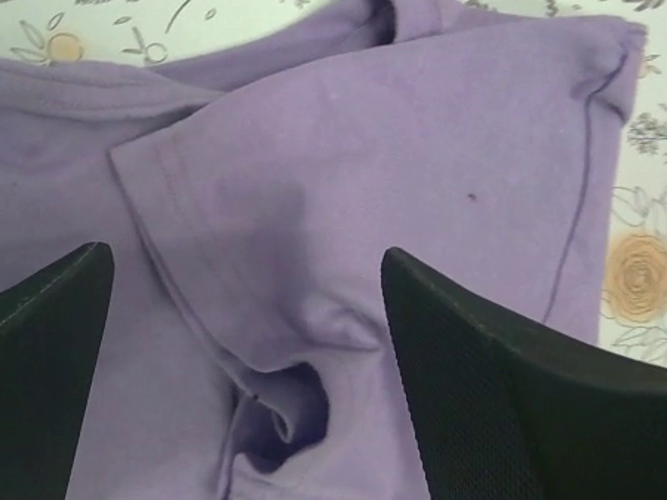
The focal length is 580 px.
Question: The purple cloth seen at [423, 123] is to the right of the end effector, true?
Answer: yes

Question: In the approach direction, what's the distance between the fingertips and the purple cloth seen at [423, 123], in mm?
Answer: 73 millimeters more.

